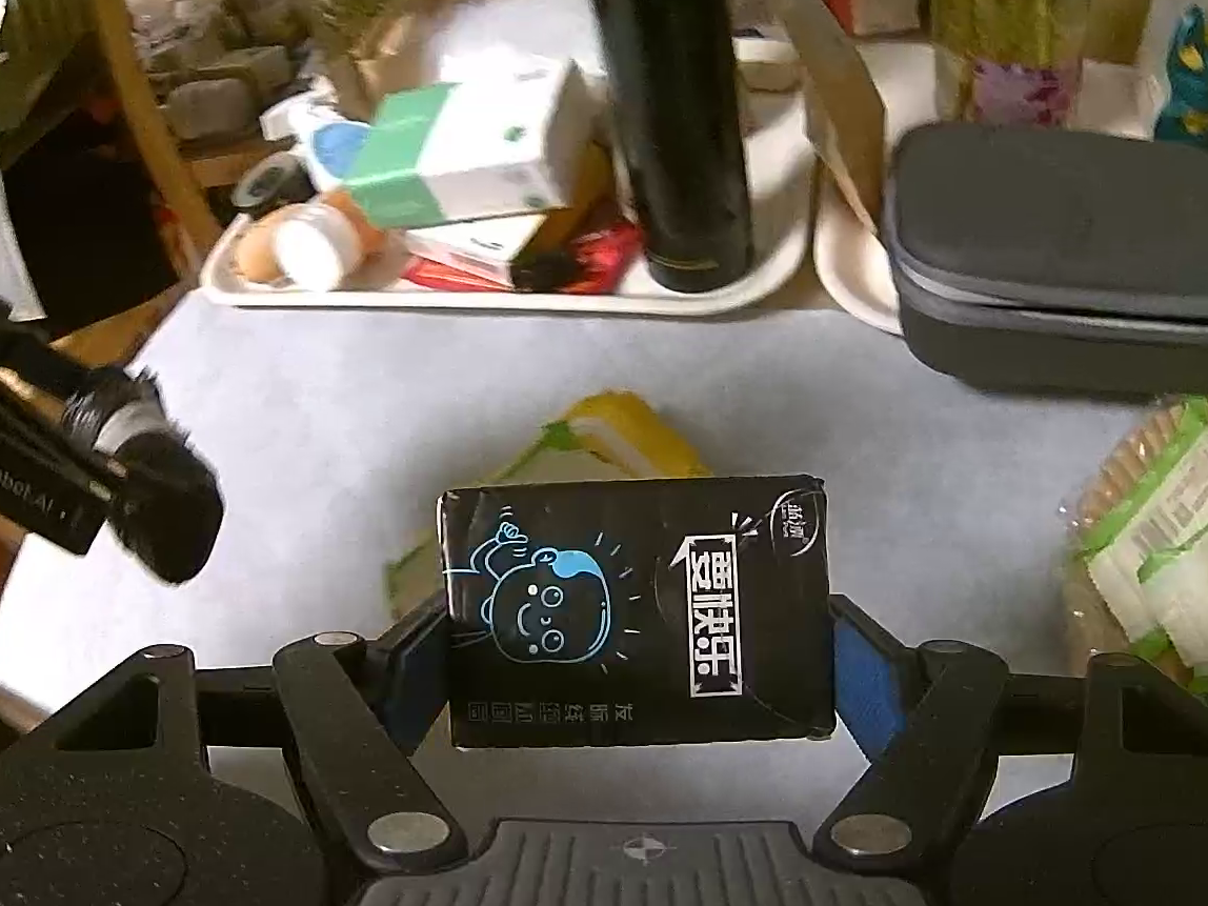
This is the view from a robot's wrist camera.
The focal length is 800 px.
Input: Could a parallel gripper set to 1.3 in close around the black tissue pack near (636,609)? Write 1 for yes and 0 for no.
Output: 0
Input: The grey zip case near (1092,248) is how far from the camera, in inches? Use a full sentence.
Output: The depth of the grey zip case near (1092,248) is 11.7 in.
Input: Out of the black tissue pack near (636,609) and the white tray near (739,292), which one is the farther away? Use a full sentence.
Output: When the black tissue pack near (636,609) and the white tray near (739,292) are compared by camera distance, the farther is the white tray.
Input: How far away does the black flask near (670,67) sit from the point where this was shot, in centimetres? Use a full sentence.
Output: From the lens, the black flask near (670,67) is about 32.8 cm away.
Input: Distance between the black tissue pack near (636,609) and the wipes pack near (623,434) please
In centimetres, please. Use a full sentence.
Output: Going straight from the black tissue pack near (636,609) to the wipes pack near (623,434) covers 21.7 cm.
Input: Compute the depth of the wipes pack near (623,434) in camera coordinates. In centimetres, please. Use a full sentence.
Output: The distance from the camera to the wipes pack near (623,434) is 33.9 cm.
